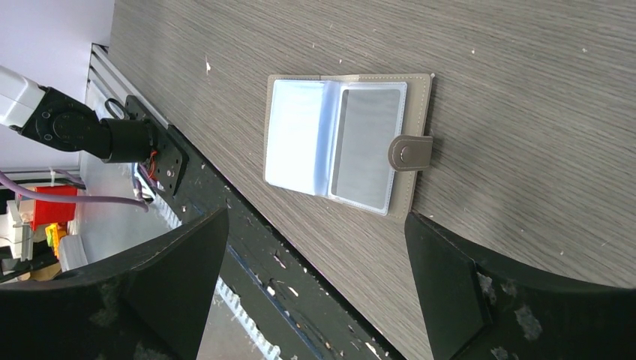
Q: Would the gripper have to move left or right to meet the card holder at (347, 155)?
A: right
Q: Project the fingertip-to-card holder at (347, 155) vector onto the approach axis: how long is it?
A: 0.096m
